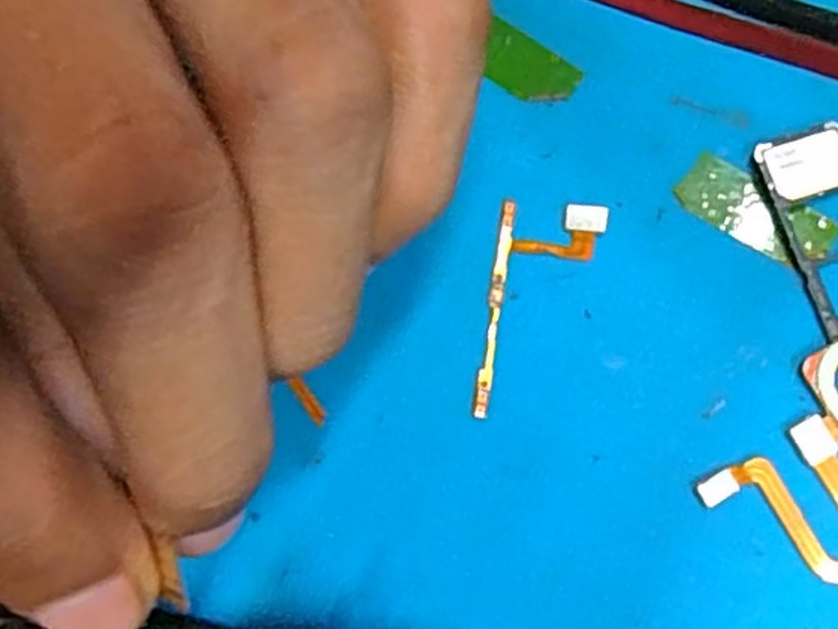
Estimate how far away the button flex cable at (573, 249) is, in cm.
12.6
